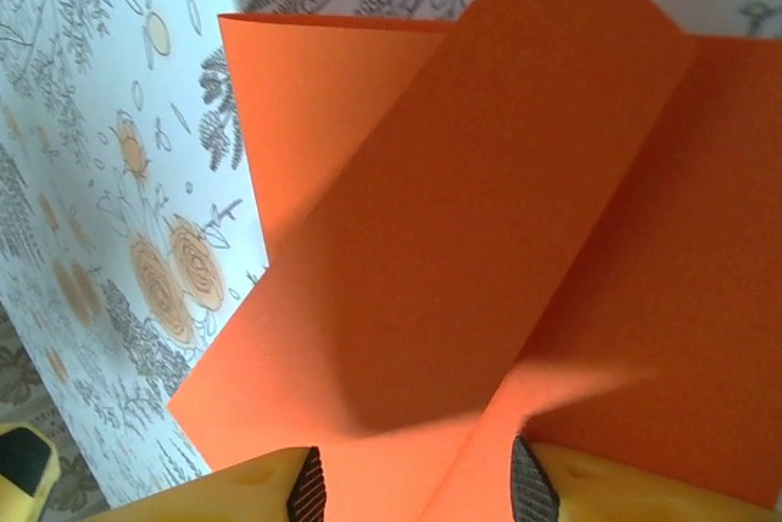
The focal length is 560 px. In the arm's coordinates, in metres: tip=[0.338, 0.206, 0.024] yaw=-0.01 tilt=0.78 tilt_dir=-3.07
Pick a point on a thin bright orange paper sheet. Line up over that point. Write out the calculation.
Thin bright orange paper sheet: pixel (511, 158)
Where the gripper would land: (423, 467)
Error right in the picture ≈ 0.009 m
Error up in the picture ≈ 0.054 m
Picture right, in the arm's axes = (cos(yaw), sin(yaw)) = (cos(-0.01), sin(-0.01)) = (1.000, -0.010)
Picture up, in the arm's axes = (-sin(yaw), cos(yaw)) = (0.010, 1.000)
Move = error right * picture right + error up * picture up = 0.009 * (1.000, -0.010) + 0.054 * (0.010, 1.000) = (0.010, 0.054) m
New position = tip + move = (0.338, 0.206) + (0.010, 0.054) = (0.348, 0.260) m
Length of the move = sqrt(0.010^2 + 0.054^2) = 0.055 m
Lined up already (within 0.02 m)? 0.055 >= 0.02, so no
